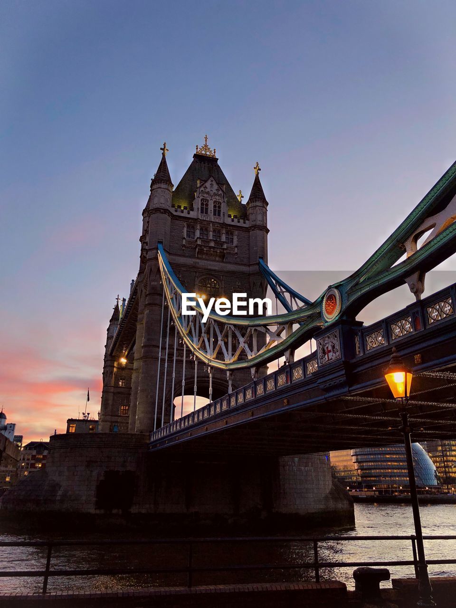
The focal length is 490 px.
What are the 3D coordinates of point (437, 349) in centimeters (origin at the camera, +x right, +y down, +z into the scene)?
(441, 95, 1033)

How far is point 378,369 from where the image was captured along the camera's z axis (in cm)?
1230

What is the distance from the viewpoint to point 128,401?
235ft

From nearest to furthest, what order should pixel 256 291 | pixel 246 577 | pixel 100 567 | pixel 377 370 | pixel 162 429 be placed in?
pixel 377 370 → pixel 246 577 → pixel 100 567 → pixel 162 429 → pixel 256 291

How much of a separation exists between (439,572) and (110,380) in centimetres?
5959

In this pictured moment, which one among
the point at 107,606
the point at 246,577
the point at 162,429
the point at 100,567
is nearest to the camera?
the point at 107,606

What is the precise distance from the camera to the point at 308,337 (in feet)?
55.6

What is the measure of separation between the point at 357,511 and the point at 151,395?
40.5 m

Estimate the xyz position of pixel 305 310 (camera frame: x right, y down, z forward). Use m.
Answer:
(2.62, 0.22, 16.66)

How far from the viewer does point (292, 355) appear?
1869 cm

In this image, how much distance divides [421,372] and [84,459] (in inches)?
1192

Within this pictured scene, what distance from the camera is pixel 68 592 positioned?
826 centimetres

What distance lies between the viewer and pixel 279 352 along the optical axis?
19.1 m

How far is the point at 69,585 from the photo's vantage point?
53.8 ft

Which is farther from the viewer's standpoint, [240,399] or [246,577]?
[240,399]

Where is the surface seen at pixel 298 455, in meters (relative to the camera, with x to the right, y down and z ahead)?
(5.47, 11.82, 38.38)

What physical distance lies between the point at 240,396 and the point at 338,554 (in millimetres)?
9671

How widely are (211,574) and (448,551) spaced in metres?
13.4

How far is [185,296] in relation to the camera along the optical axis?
121 ft

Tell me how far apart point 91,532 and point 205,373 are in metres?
17.6

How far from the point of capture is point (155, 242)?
163 feet
